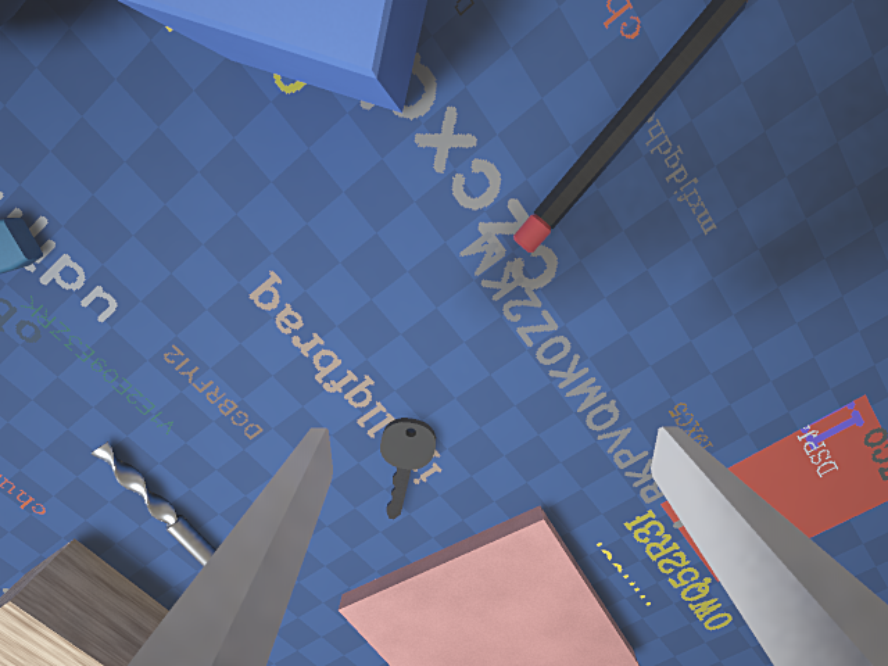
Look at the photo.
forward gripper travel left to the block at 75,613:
4 centimetres.
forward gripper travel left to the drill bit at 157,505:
6 centimetres.
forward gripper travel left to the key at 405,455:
6 centimetres.
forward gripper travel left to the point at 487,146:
6 centimetres.
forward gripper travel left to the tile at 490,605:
5 centimetres.
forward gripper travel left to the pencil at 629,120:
5 centimetres.
